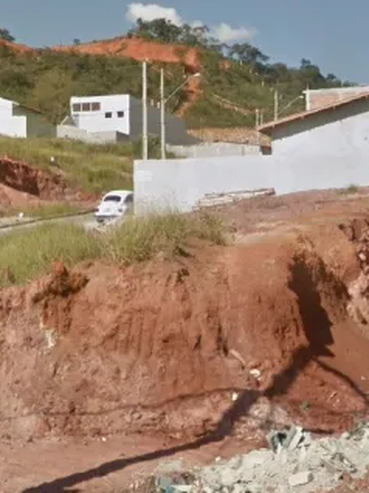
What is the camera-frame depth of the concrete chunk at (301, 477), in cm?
683.2
